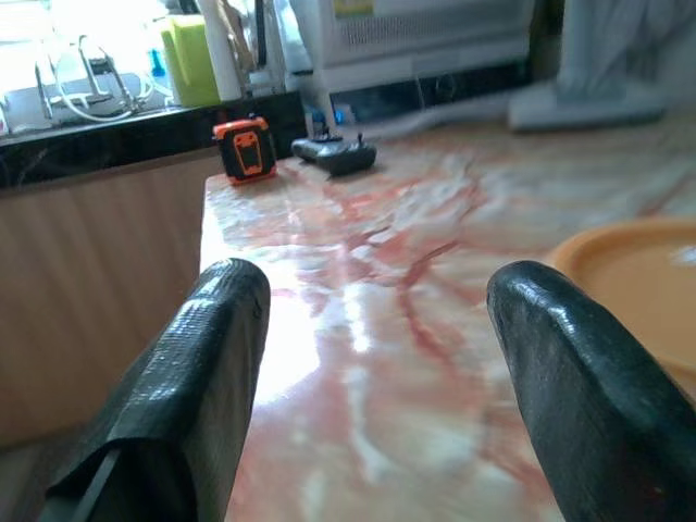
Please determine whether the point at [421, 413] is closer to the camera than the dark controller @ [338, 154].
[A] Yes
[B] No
A
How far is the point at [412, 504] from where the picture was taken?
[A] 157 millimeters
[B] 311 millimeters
A
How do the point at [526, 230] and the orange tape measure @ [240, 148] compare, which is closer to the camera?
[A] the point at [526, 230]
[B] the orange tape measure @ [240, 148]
A
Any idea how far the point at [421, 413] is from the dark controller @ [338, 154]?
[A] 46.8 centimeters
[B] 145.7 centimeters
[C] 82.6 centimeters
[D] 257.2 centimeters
A
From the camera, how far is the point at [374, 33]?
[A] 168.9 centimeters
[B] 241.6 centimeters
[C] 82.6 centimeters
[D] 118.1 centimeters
C
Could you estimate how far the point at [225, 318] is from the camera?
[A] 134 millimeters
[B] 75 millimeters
B
